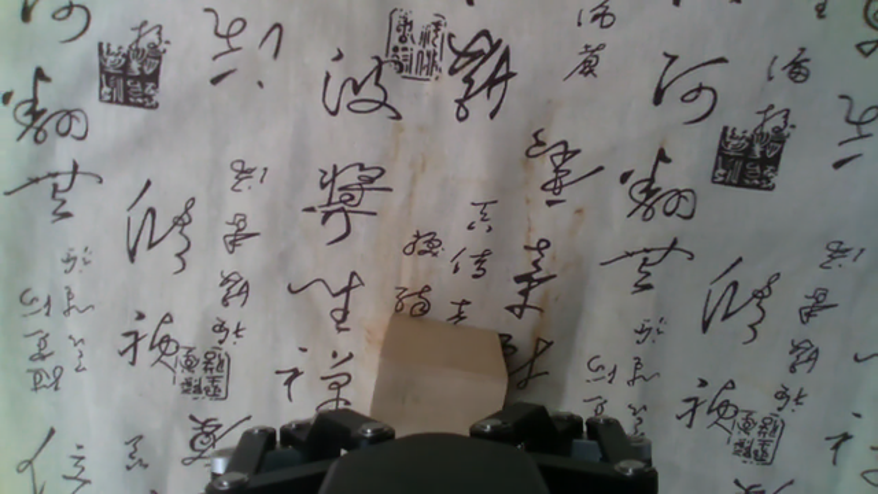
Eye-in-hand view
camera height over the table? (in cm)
30.7
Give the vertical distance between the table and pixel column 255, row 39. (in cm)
0.0
